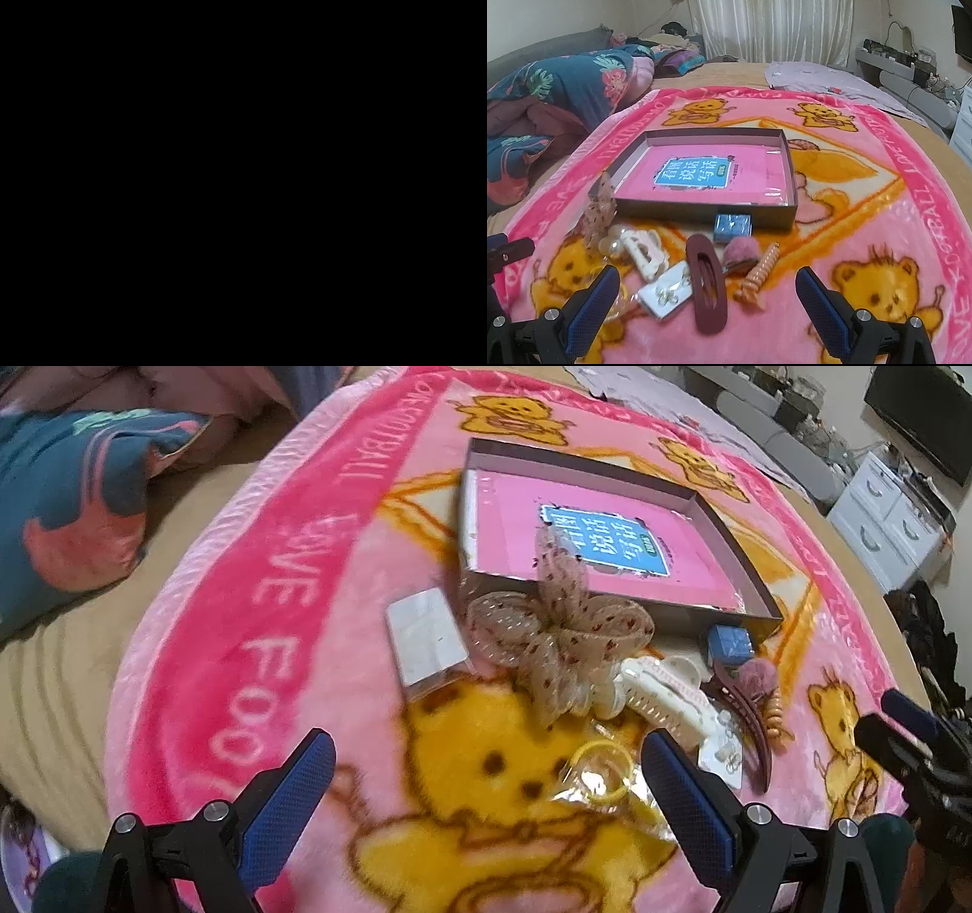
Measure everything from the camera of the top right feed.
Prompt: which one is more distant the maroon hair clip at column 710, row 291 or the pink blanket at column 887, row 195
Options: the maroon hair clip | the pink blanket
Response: the pink blanket

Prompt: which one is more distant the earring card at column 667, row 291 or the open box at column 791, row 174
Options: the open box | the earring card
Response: the open box

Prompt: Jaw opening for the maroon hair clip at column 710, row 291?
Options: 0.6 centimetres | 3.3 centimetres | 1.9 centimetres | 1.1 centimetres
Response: 3.3 centimetres

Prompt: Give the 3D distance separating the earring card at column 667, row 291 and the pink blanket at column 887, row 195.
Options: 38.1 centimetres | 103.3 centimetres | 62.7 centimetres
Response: 38.1 centimetres

